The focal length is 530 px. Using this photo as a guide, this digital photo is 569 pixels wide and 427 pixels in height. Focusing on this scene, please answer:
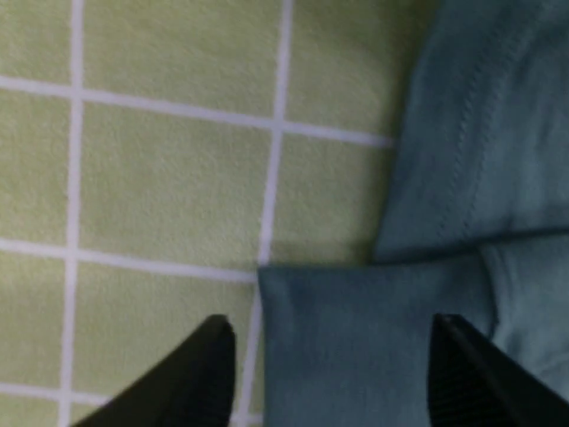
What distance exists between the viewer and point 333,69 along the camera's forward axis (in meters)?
0.13

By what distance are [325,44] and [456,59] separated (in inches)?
1.26

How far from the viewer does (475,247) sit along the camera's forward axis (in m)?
0.14

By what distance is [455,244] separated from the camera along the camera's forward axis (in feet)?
0.45

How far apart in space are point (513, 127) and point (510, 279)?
40 mm

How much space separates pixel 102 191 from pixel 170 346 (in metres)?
0.04

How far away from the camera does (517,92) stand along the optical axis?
130 millimetres

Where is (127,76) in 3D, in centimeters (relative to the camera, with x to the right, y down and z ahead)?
(-3.8, -3.4, 13.5)

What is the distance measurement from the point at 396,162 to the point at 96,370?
9.8 centimetres

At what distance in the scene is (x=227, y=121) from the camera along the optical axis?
136 mm

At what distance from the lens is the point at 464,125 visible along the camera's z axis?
132mm

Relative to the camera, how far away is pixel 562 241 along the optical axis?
0.448 feet

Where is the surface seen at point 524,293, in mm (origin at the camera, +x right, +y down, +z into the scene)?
(64, 21, 139)

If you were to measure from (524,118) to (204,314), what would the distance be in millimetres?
98

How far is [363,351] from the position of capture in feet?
0.48

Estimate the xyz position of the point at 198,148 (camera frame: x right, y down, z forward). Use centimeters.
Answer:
(-2.2, -1.6, 13.7)

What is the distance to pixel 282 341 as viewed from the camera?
0.477 ft
